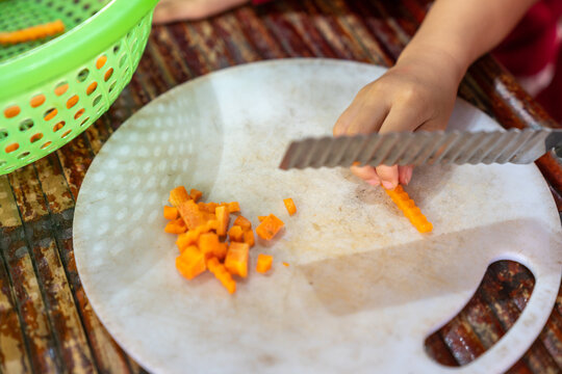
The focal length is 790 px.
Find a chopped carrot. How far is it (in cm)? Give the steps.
Position in the image: (409, 209)
Edges: (385, 188), (429, 232)
Span in pixels = sqrt((429 - 385)^2 + (232 - 188)^2) = 62 px
Real span: about 4.3 cm
Depth = focal length * real span / span in pixels = 790 * 4.3 / 62 = 54.8 cm
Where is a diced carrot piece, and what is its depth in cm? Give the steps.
Position in the image: (237, 259)
Edges: (237, 243), (237, 274)
Span in pixels = 274 - 243 = 31 px
Real span: about 2.0 cm
Depth = focal length * real span / span in pixels = 790 * 2.0 / 31 = 51.0 cm
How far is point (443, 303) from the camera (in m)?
0.52
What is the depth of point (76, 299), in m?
0.52
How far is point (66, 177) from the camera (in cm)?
58.0
